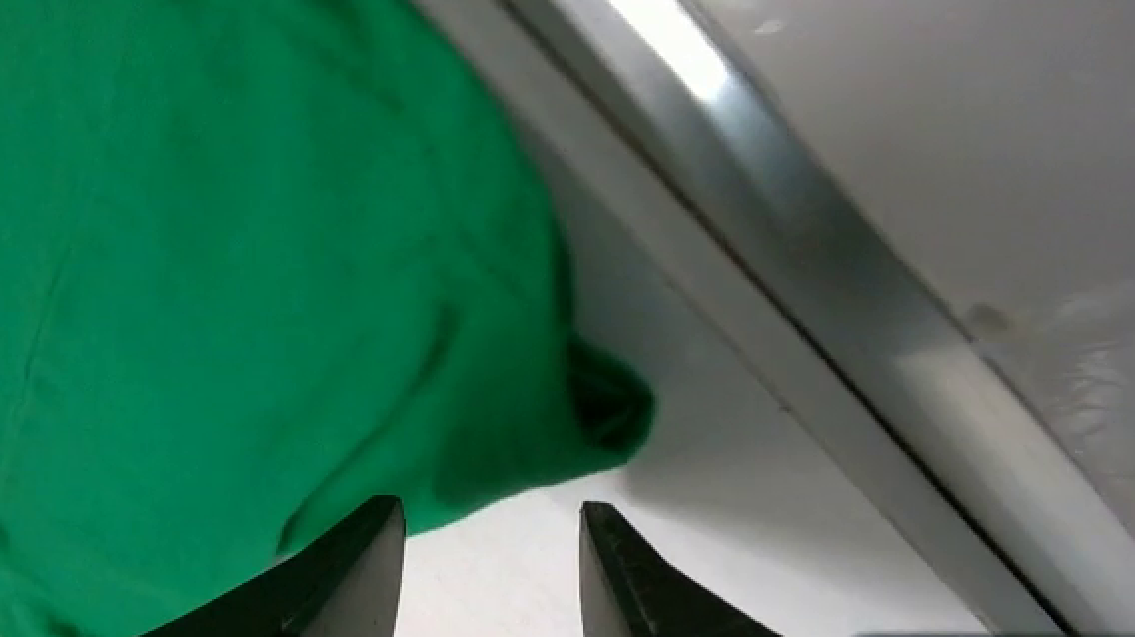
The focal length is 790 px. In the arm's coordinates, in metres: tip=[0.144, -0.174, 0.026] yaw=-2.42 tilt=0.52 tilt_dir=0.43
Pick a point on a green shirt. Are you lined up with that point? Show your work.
Green shirt: pixel (192, 244)
Going straight down, the gripper lands at: (521, 476)
Offset right in the picture ≈ -0.085 m
Offset up in the picture ≈ 0.029 m
Picture right, in the arm's axes = (cos(yaw), sin(yaw)) = (cos(-2.42), sin(-2.42)) = (-0.751, -0.661)
Picture up, in the arm's axes = (-sin(yaw), cos(yaw)) = (0.661, -0.751)
Move = offset right · picture right + offset up · picture up = -0.085 · (-0.751, -0.661) + 0.029 · (0.661, -0.751) = (0.083, 0.034) m
New position = tip + move = (0.144, -0.174) + (0.083, 0.034) = (0.227, -0.140) m
Length of the move = √(0.083² + 0.034²) = 0.090 m
Lined up (within 0.02 m)? 0.090 ≥ 0.02, so no
